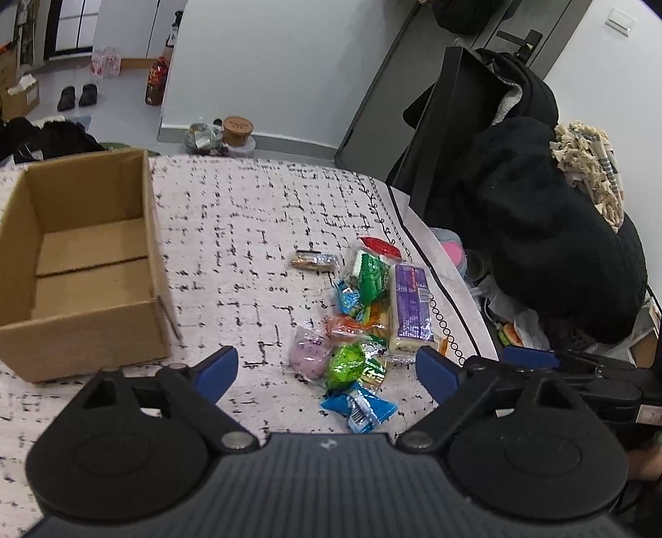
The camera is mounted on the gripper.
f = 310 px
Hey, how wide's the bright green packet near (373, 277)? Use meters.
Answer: 0.033 meters
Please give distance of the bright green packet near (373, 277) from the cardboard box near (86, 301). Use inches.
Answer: 12.1 inches
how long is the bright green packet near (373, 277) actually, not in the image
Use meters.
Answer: 0.053 meters
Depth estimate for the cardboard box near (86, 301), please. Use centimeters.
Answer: 24.1 centimeters
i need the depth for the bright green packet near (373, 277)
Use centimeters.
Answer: 33.2 centimeters
